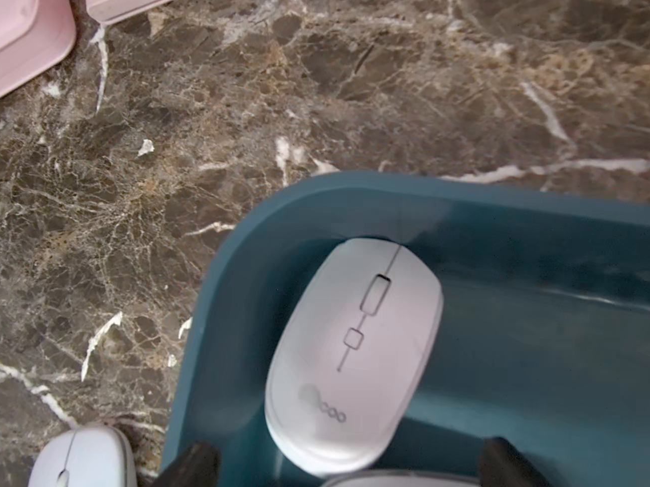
left or right the grey logo: left
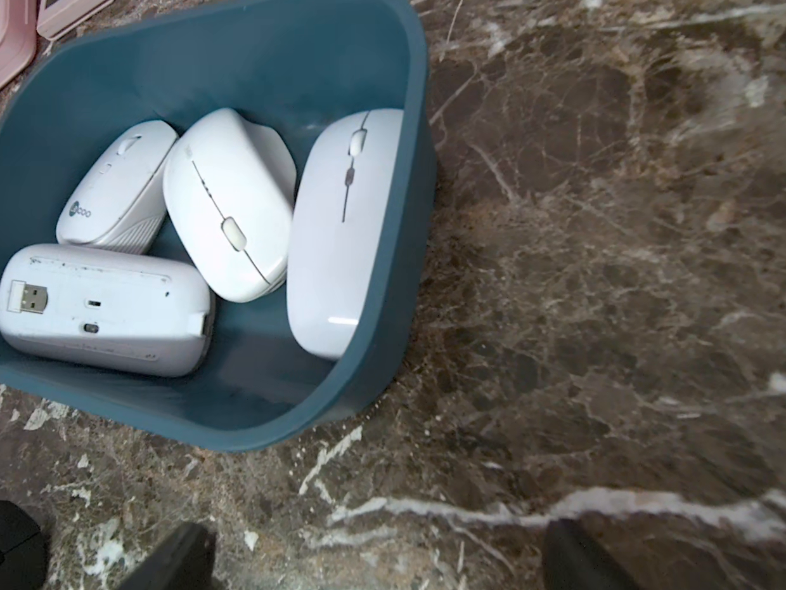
left or right the dark teal storage box at <227, 48>: left
